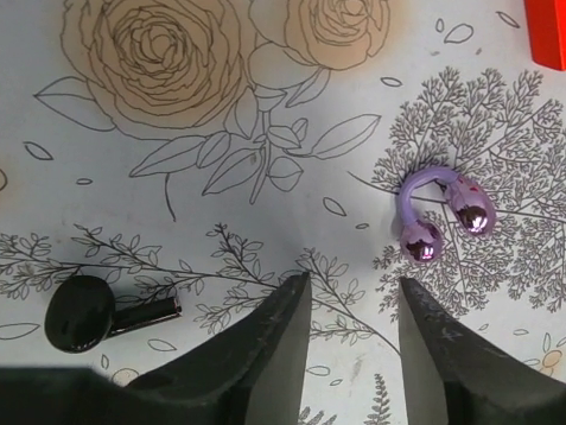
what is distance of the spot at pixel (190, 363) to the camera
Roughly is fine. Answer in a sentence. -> Measured from the camera, the spot at pixel (190, 363) is 3 inches away.
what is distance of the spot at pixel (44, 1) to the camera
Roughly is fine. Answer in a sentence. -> Measured from the camera, the spot at pixel (44, 1) is 4 inches away.
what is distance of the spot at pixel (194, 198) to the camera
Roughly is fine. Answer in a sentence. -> Measured from the camera, the spot at pixel (194, 198) is 5 inches away.
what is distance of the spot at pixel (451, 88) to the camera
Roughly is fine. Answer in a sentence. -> Measured from the camera, the spot at pixel (451, 88) is 5 inches away.
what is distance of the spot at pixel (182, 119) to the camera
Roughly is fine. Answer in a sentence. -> Measured from the camera, the spot at pixel (182, 119) is 5 inches away.
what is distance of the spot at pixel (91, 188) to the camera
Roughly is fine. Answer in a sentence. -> Measured from the camera, the spot at pixel (91, 188) is 5 inches away.
